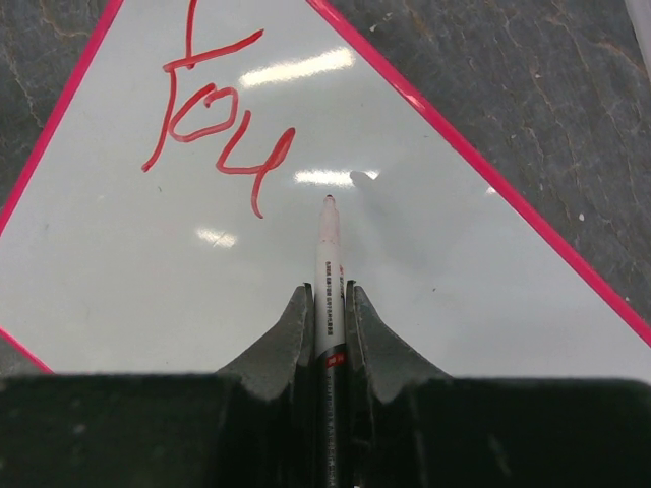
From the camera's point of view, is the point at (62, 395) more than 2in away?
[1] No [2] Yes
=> [1]
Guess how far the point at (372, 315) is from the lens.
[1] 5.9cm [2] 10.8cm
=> [2]
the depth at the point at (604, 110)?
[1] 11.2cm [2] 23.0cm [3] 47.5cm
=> [3]
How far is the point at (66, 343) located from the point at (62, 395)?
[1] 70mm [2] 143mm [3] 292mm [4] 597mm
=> [3]
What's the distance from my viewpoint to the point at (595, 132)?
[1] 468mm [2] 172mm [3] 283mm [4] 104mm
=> [1]
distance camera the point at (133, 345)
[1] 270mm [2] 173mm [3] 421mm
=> [1]
